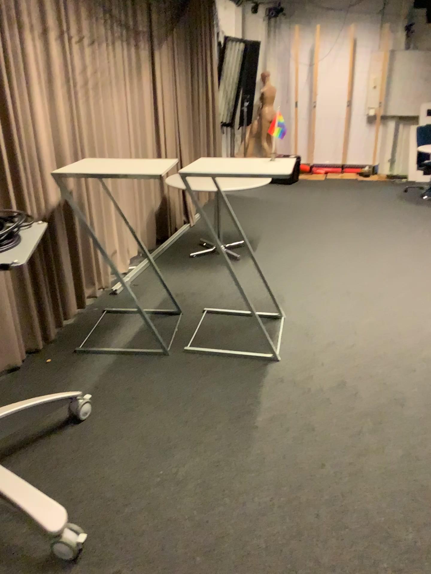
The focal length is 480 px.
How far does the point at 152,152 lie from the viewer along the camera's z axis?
4.61 metres

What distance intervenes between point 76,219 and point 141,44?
72.9 inches

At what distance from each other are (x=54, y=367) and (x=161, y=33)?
3.34 meters

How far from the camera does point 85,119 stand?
130 inches

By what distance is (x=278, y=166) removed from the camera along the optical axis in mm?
2447

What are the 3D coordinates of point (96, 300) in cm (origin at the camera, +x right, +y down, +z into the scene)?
(-90, 15, 362)

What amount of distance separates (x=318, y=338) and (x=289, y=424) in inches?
35.4

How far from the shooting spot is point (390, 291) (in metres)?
3.73

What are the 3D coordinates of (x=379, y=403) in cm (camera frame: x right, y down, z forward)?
(84, 62, 241)

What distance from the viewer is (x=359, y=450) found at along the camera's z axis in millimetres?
2109

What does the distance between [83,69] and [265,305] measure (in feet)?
6.83

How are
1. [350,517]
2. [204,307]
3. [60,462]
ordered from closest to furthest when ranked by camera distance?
[350,517]
[60,462]
[204,307]

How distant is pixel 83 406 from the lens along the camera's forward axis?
2314mm

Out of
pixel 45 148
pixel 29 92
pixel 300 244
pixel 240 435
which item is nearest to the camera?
pixel 240 435

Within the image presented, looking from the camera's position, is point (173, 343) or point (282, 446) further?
point (173, 343)

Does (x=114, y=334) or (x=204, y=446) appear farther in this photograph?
(x=114, y=334)

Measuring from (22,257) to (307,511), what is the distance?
1.39 metres

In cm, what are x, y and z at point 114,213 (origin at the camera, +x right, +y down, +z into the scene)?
(-82, -55, 388)

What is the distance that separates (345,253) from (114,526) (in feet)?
11.5

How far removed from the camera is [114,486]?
1937 millimetres

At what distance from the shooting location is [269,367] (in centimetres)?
276

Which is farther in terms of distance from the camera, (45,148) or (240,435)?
(45,148)

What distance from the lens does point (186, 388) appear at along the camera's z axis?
258cm
